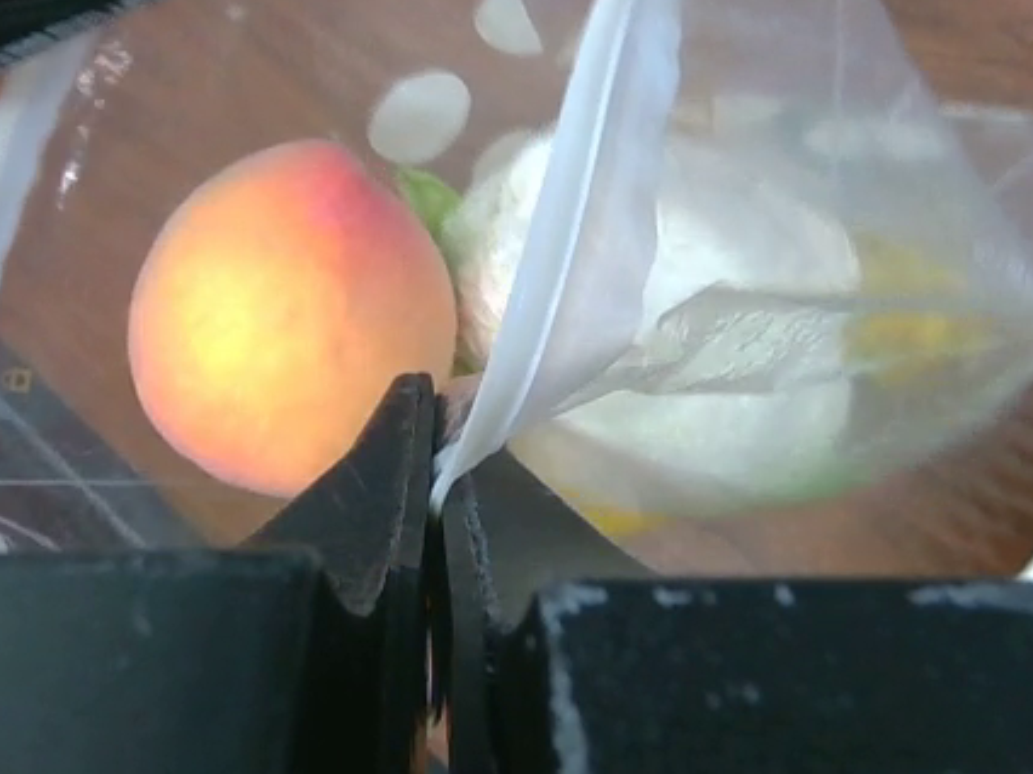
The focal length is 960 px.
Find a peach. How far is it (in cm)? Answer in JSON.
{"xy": [292, 287], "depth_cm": 18.7}
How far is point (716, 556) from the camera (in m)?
0.375
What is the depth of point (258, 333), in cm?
18.4
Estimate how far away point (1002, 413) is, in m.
0.343
